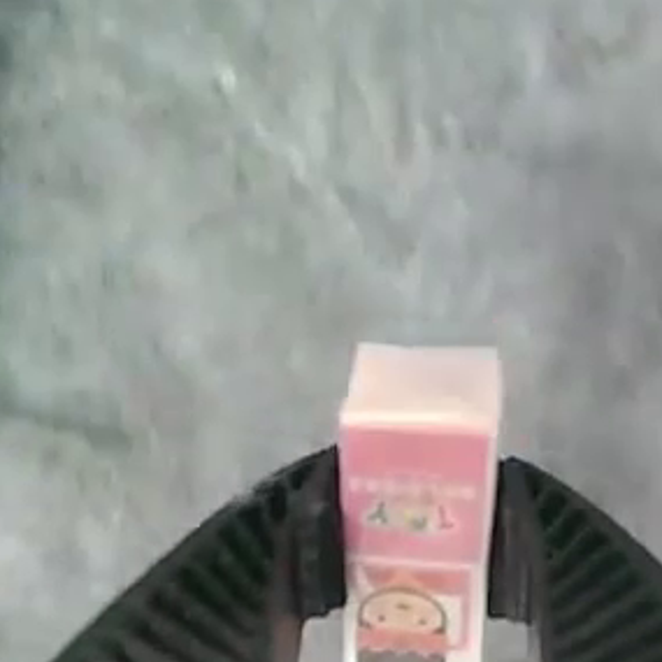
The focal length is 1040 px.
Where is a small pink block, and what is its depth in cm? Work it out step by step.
Location: (419, 465)
Opposite edges: (347, 580), (484, 588)
Size in pixels = sqrt((484 - 347)**2 + (588 - 580)**2) = 137 px
Real size ~ 1.7 cm
Depth = focal length * real size / size in pixels = 1040 * 1.7 / 137 = 12.9 cm
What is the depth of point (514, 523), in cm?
12.3
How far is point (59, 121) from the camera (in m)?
0.165
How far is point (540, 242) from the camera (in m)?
0.172
